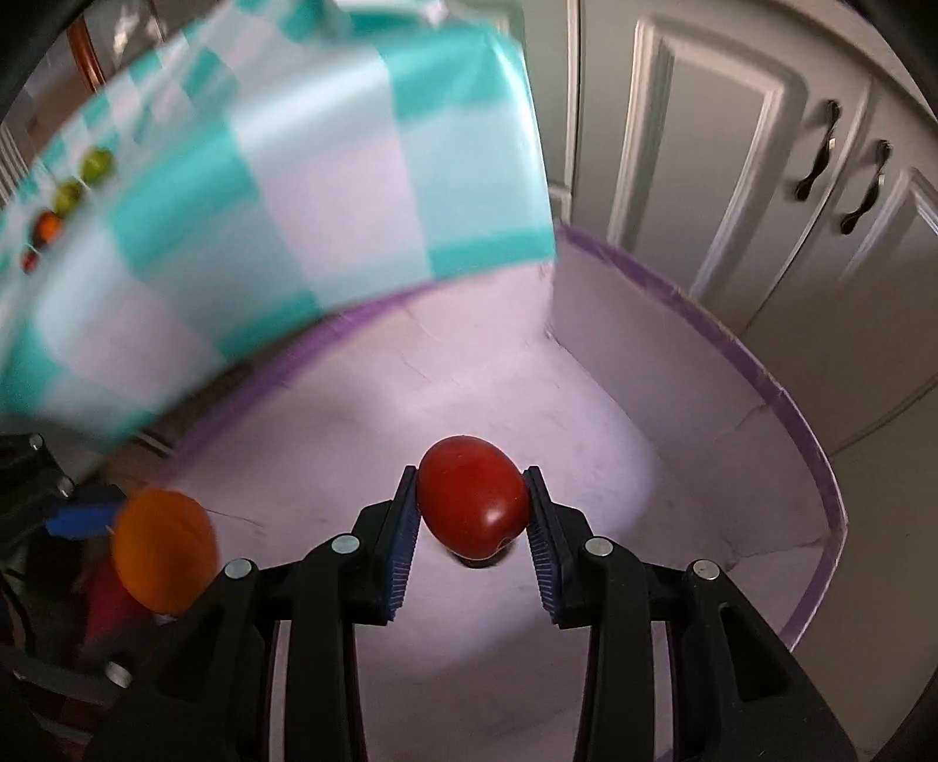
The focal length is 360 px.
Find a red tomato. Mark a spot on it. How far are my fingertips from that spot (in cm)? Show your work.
Where the fingertips would meet: at (473, 489), depth ~ 12.9 cm
Red tomato: at (473, 503), depth ~ 9.6 cm
Forward = object depth - fingertip depth = 9.6 - 12.9 = -3.3 cm
Right of the fingertips ~ 0.0 cm
Down from the fingertips ~ -0.5 cm
Distance = sqrt(forward**2 + right**2 + down**2) = sqrt((-3.3)**2 + 0.0**2 + (-0.5)**2) = 3.3 cm
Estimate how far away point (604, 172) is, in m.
0.348
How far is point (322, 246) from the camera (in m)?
0.125
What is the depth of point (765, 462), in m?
0.151
